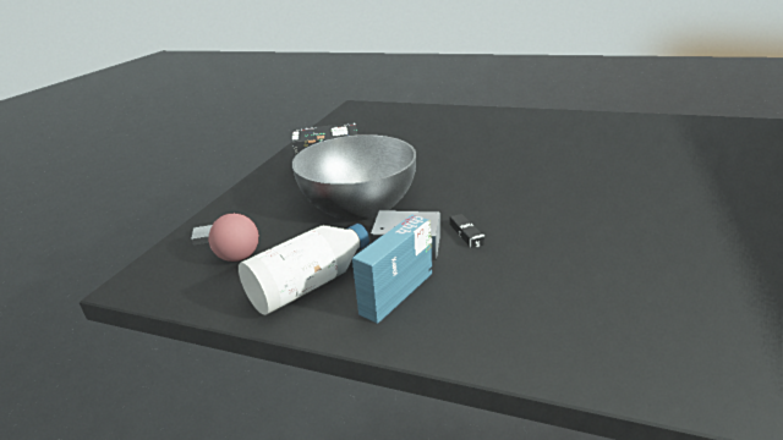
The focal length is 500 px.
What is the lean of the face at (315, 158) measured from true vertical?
approx. 10 degrees
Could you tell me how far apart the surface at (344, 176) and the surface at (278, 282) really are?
approx. 313 mm
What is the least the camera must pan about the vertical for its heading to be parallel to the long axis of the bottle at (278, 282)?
approx. 50 degrees
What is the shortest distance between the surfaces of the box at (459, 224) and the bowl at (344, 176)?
approx. 73 mm
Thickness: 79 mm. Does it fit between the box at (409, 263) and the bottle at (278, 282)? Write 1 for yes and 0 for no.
0
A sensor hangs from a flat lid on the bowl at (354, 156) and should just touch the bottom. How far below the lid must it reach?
approx. 74 mm
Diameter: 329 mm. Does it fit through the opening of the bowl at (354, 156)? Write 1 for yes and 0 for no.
0
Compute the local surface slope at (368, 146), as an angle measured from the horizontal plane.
approx. 82 degrees
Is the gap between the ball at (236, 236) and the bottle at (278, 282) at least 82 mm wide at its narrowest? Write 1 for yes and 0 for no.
0
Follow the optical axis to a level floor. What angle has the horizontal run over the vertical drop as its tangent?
approx. 60 degrees
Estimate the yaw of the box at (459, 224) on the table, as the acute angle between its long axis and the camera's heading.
approx. 17 degrees
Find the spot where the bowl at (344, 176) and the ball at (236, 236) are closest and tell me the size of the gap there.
approx. 84 mm
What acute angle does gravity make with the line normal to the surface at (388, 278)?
approx. 90 degrees
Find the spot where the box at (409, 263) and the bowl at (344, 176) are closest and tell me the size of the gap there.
approx. 98 mm
